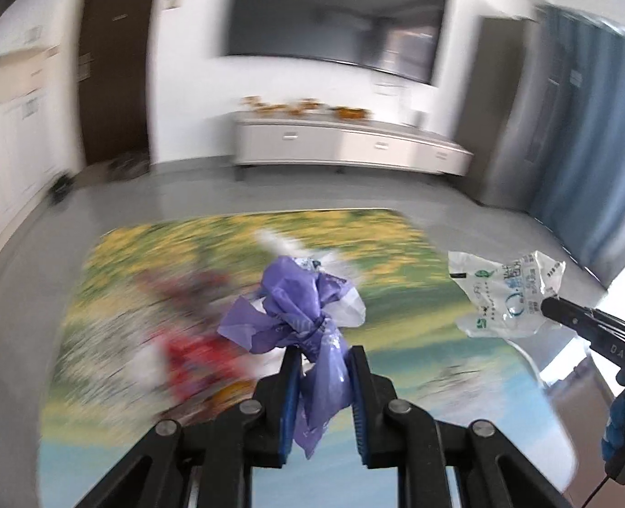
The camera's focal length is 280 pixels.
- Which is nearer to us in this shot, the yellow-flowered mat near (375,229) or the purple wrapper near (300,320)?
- The purple wrapper
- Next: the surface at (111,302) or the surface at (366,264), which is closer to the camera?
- The surface at (111,302)
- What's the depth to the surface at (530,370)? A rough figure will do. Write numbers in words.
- Two hundred sixty-seven millimetres
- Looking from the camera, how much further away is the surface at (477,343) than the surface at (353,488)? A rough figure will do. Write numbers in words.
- One hundred thirty-five millimetres
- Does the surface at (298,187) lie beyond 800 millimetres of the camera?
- Yes
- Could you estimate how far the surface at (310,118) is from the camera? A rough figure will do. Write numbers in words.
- One thousand six hundred thirty-seven millimetres
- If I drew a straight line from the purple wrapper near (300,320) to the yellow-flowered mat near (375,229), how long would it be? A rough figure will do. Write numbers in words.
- Three hundred ninety-nine millimetres
